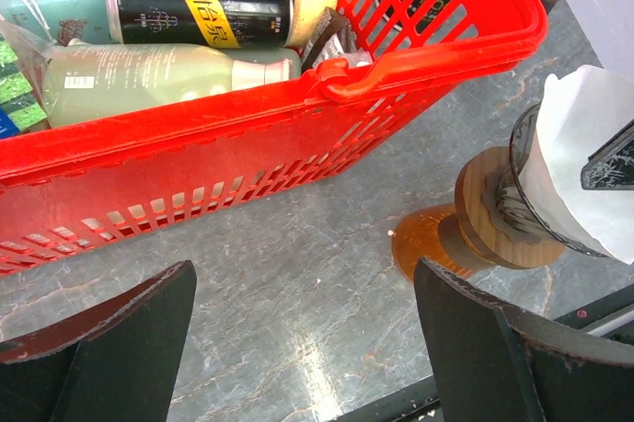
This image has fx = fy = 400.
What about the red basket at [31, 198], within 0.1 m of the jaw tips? nope
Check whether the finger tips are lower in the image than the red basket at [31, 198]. yep
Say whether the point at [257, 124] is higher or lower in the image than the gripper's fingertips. higher
